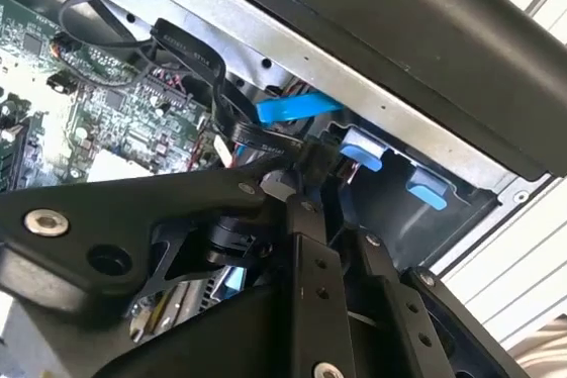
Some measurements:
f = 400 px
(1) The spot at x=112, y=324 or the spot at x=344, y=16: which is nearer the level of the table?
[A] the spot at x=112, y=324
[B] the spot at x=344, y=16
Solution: B
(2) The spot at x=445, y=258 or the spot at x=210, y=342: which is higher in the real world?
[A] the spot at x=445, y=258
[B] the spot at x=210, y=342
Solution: B
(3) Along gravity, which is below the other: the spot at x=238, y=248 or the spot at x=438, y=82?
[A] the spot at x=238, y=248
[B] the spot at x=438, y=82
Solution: B
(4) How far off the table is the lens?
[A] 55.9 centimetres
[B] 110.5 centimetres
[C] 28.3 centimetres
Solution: C
